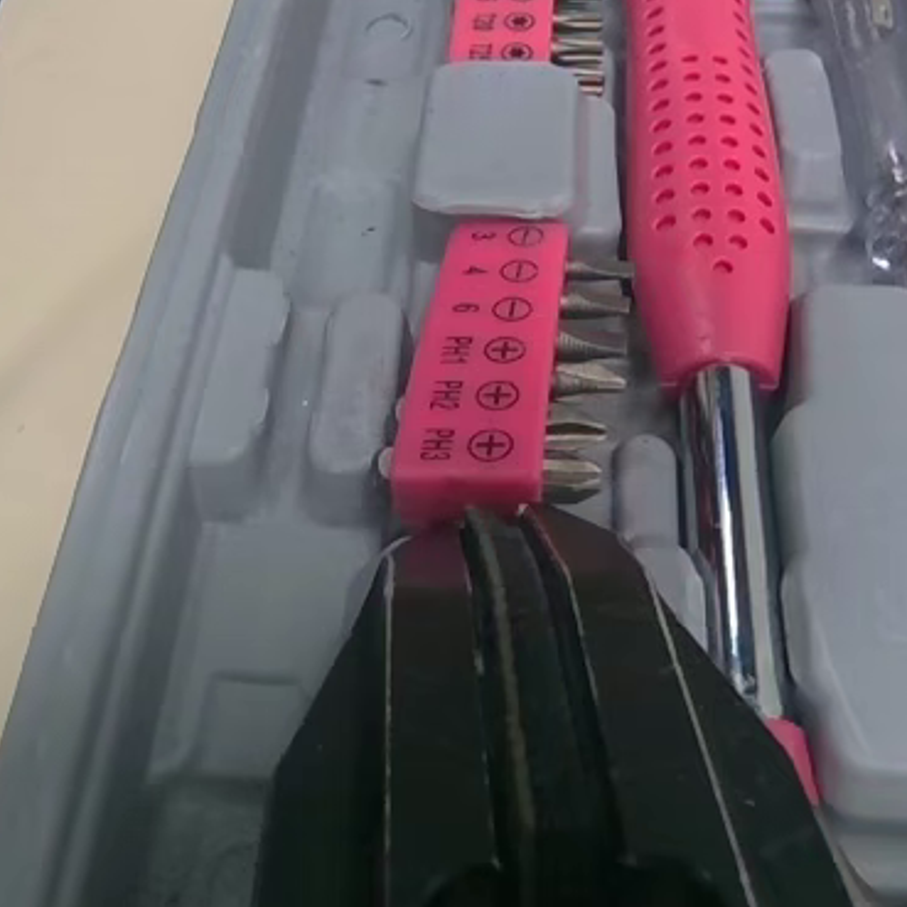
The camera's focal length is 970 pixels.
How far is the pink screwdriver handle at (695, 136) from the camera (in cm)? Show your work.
Real size: about 2.1 cm
Endpoints: (626, 139), (774, 134)
Size in the image = sqrt((774 - 626)^2 + (139 - 134)^2) = 148 px
Depth = focal length * real size / size in the image = 970 * 2.1 / 148 = 13.8 cm
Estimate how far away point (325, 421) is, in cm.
11.6
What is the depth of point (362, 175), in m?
0.150
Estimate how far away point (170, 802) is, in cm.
10.0
